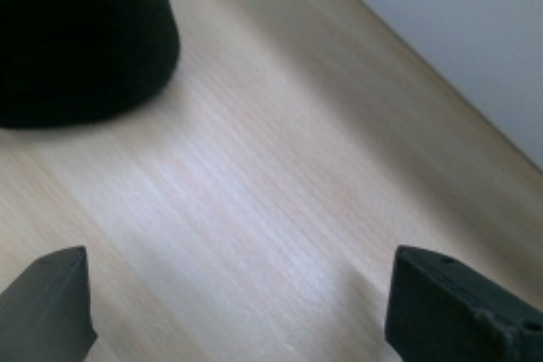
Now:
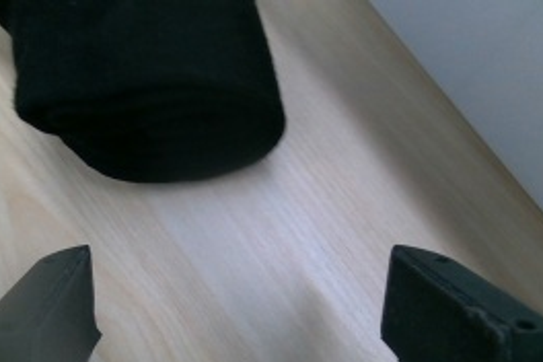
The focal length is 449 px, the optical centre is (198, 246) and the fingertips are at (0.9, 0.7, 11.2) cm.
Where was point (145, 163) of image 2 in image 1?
[21, 102]
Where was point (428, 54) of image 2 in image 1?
out of view
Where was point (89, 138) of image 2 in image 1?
out of view
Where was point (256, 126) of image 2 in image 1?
[147, 45]
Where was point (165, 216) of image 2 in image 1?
[59, 170]
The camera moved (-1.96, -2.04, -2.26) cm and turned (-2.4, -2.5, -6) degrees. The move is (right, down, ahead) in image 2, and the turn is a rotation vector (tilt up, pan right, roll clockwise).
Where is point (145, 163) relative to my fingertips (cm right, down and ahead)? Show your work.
In image 1: (21, 102)
Lens distortion: small
Without the rotation = (21, 102) rotated by (2.4, 2.5, 6) degrees = (58, 67)
Disparity in y = 67 − 163 = -96 px
Pixels from centre = 67 − 246 = -179 px
Depth = (focal length × move down − pixels from centre × move ahead) ÷ disparity = (449 × (-2.04) − (-179) × (-2.26)) ÷ (-96) = (-915.96 − 404.54) ÷ (-96) = -1320.5 ÷ (-96) = 13.8 cm
Right of the camera = (x − centre x) × depth ÷ focal length = (145 − 198) × 13.8 ÷ 449 = -1.6 cm
Down from the camera = (y − centre y) × depth ÷ focal length = (163 − 246) × 13.8 ÷ 449 = -2.6 cm
From the fingertips = (right, down, depth) − fingertips = (-1.6, -2.6, 13.8) − (0.9, 0.7, 11.2) = (-2.5, -3.3, 2.6) cm
Would the fingertips close on that exact spot? no
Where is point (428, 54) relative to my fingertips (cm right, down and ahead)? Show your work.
In image 1: out of view, so can't triangulate
Depth by eye ≈ 14.4 cm
Right of the camera = (x − centre x) × depth ÷ focal length = (428 − 198) × 14.4 ÷ 449 = 7.4 cm
Down from the camera = (y − centre y) × depth ÷ focal length = (54 − 246) × 14.4 ÷ 449 = -6.2 cm
From the fingertips = (right, down, depth) − fingertips = (7.4, -6.2, 14.4) − (0.9, 0.7, 11.2) = (6.5, -6.9, 3.2) cm
Would the fingertips close on that exact spot? no
